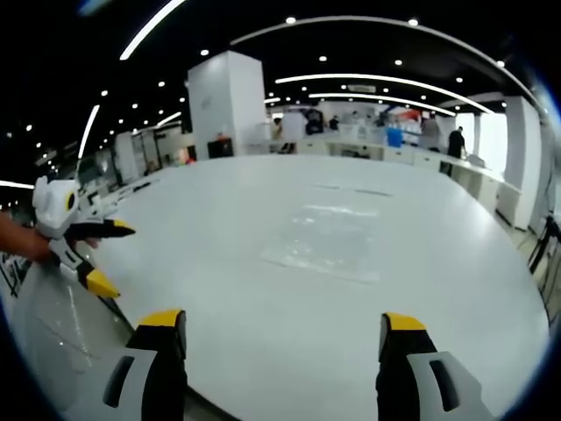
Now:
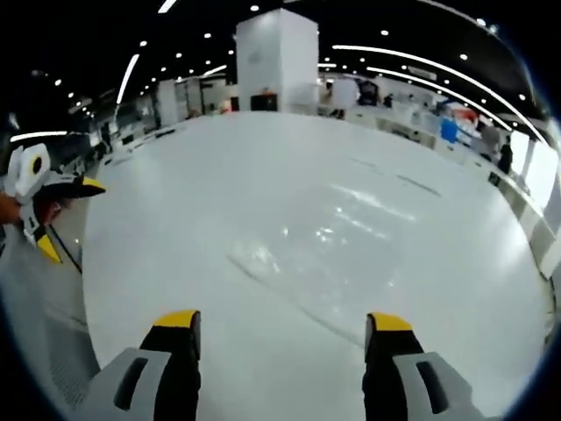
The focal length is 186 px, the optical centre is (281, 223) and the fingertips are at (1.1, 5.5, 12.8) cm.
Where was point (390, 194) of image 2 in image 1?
[352, 206]
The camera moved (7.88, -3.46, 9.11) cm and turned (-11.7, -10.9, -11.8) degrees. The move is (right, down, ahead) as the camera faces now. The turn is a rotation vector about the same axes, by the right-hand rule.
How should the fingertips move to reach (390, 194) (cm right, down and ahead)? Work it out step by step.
Same point in image 1: (352, 206)
Lens distortion: too large to triangulate
Depth ≈ 28.6 cm
Right of the camera ≈ 19.3 cm
Down from the camera ≈ -5.2 cm
Offset = (right, down, depth) − fingertips = (19.3, -5.2, 28.6) − (1.1, 5.5, 12.8) = (18.2, -10.7, 15.8) cm
Would closing now pinch that exact spot? no
